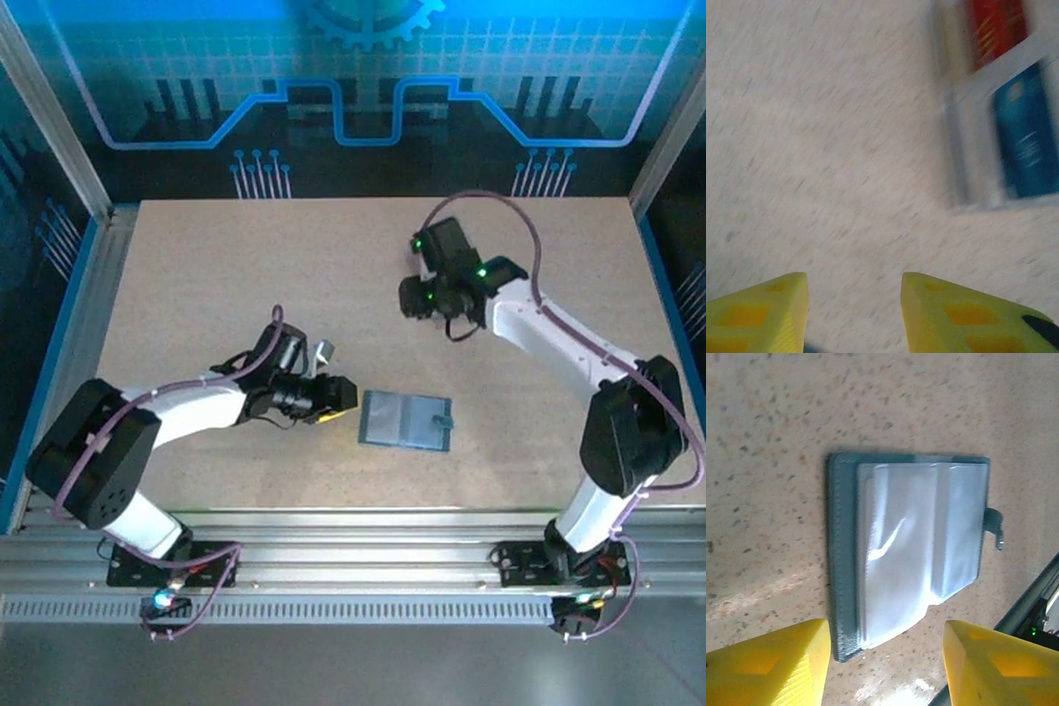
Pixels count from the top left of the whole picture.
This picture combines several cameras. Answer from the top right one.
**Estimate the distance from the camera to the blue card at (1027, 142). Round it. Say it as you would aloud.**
eight inches

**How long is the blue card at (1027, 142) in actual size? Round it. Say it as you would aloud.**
three inches

